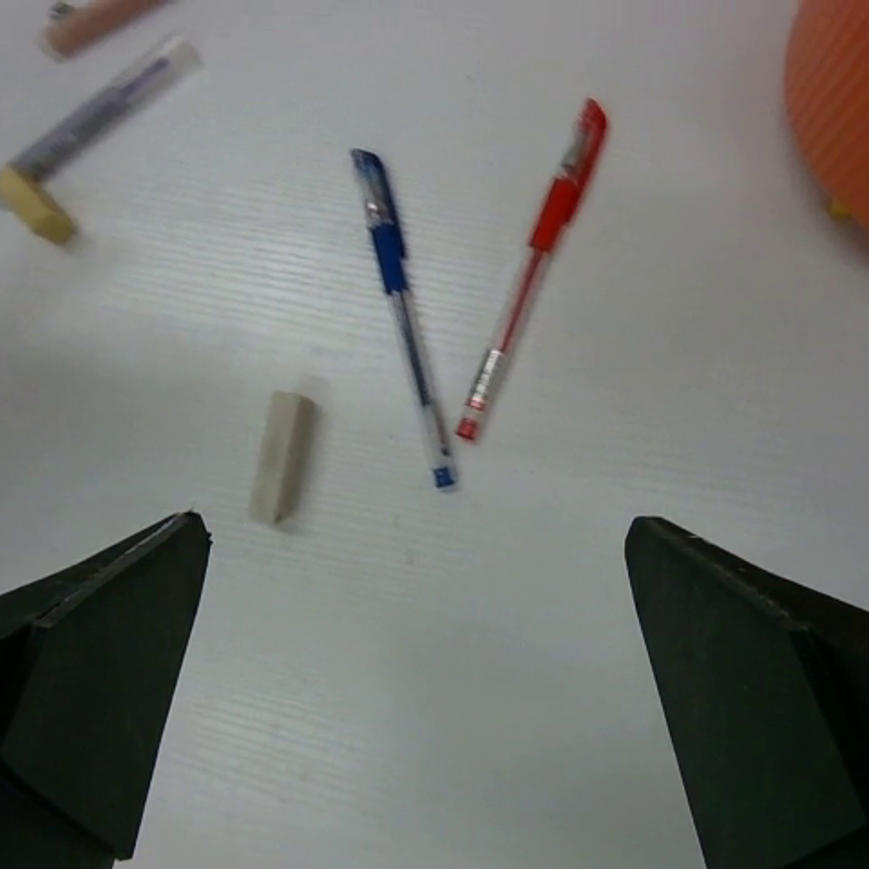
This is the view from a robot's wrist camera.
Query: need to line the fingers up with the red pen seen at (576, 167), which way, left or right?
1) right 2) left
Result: 1)
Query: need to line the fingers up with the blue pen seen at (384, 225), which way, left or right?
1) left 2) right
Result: 1)
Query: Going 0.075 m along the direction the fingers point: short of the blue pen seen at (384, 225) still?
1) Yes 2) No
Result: 1)
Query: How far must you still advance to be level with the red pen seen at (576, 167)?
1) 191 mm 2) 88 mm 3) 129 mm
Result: 1)
